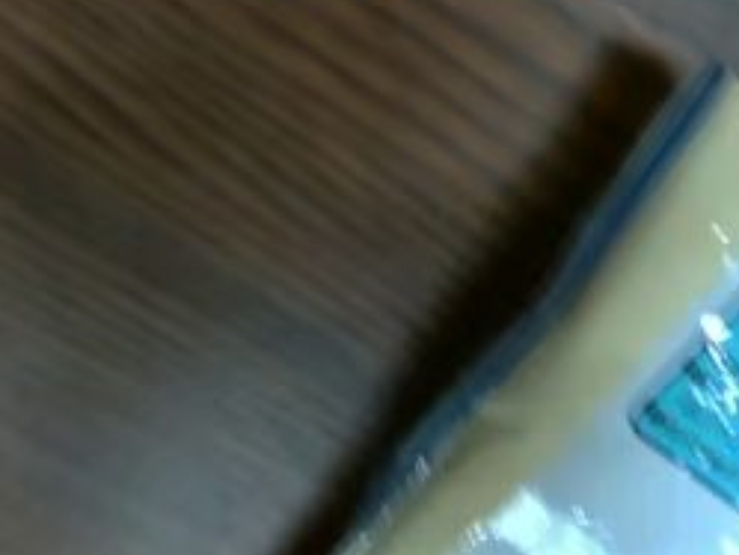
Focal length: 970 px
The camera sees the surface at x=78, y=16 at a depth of 16.1 cm.
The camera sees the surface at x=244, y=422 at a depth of 18.3 cm.
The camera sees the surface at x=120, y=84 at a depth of 16.4 cm.
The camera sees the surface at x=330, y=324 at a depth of 17.6 cm.
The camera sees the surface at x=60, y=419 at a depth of 18.4 cm.
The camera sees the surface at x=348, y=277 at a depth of 17.4 cm.
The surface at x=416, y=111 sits 16.4 cm from the camera.
